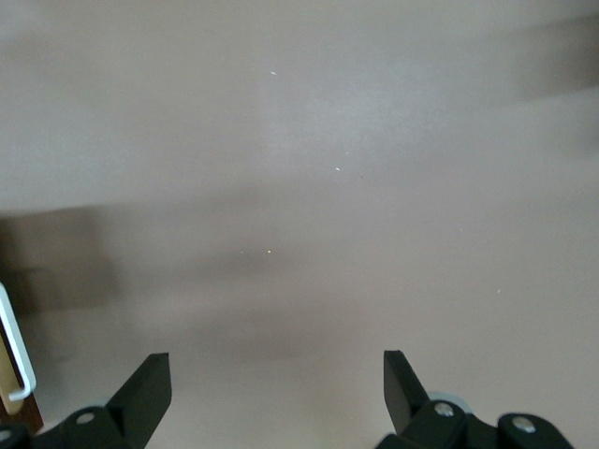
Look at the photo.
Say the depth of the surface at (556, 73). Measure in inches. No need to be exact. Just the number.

21

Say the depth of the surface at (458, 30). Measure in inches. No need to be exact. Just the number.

20

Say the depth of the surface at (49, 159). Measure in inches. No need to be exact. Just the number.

22

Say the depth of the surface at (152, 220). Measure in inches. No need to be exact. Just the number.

23

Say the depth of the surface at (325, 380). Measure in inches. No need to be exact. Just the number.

25

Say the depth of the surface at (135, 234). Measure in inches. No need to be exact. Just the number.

23

